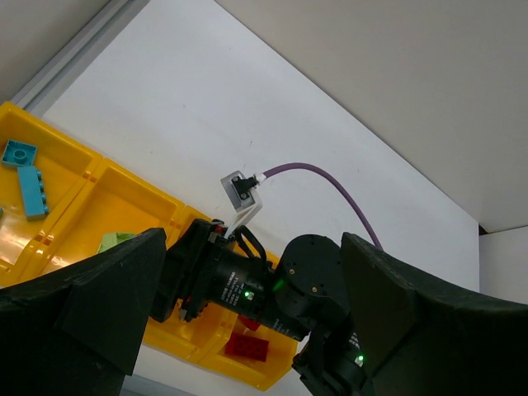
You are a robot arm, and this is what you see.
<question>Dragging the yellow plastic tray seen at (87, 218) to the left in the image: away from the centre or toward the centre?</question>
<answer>Away from the centre.</answer>
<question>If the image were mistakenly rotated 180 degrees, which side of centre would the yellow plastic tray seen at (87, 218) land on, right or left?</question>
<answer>Right.</answer>
